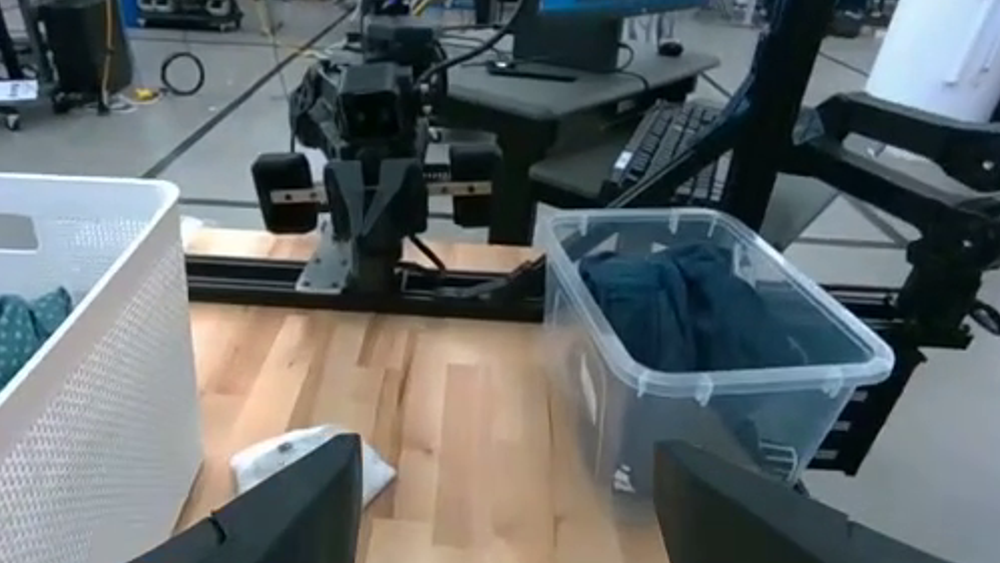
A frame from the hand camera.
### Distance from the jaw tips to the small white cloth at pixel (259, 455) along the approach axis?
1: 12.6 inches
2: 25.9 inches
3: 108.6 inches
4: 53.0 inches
1

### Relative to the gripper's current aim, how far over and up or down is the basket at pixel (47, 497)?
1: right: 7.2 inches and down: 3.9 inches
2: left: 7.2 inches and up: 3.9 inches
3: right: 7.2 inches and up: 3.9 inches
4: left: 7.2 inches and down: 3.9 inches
4

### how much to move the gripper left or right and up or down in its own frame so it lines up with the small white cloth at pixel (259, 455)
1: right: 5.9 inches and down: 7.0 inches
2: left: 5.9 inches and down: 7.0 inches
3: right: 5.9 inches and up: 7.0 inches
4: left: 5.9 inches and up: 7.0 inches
2

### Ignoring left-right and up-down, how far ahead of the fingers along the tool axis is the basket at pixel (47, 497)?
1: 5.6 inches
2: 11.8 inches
1

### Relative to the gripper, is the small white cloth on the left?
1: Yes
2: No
1

